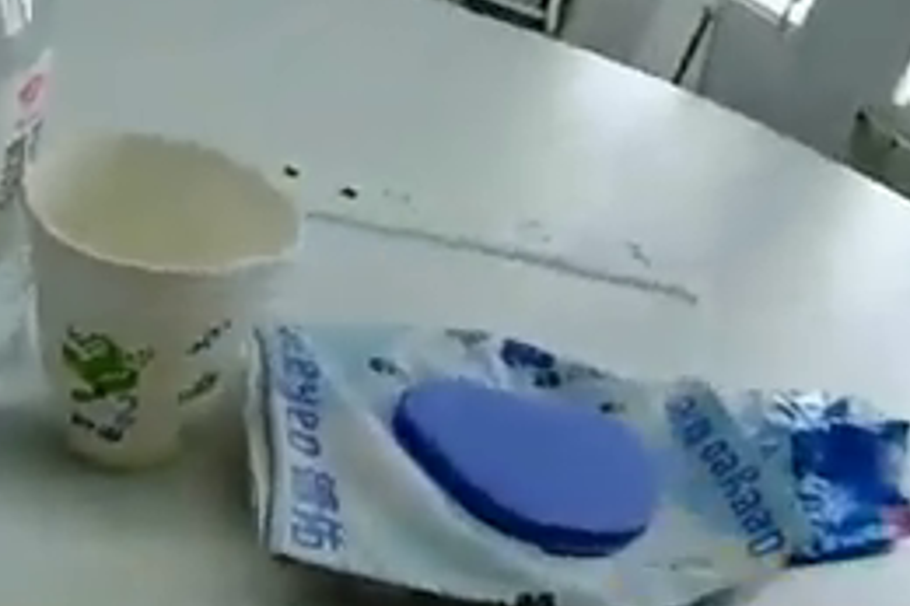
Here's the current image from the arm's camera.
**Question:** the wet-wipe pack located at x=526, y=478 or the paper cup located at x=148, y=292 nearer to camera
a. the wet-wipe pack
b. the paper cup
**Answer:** b. the paper cup

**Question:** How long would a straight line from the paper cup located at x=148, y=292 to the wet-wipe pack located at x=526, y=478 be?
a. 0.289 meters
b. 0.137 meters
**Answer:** b. 0.137 meters

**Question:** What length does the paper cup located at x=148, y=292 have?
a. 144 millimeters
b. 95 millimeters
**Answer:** b. 95 millimeters

